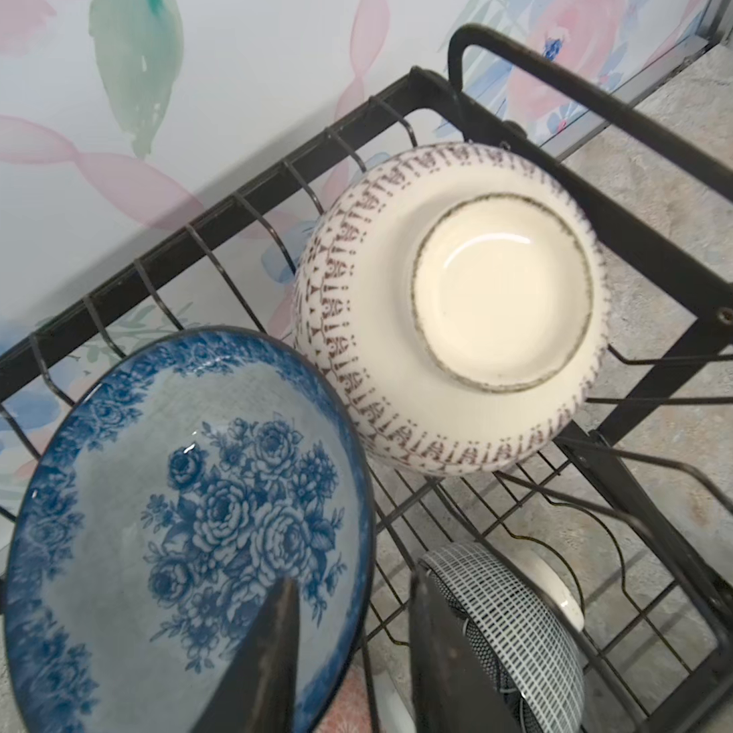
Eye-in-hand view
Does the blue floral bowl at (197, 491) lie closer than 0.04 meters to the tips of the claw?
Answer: no
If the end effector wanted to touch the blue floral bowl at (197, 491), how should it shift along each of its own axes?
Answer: 0.053 meters left; 0.023 meters down; 0.051 meters forward
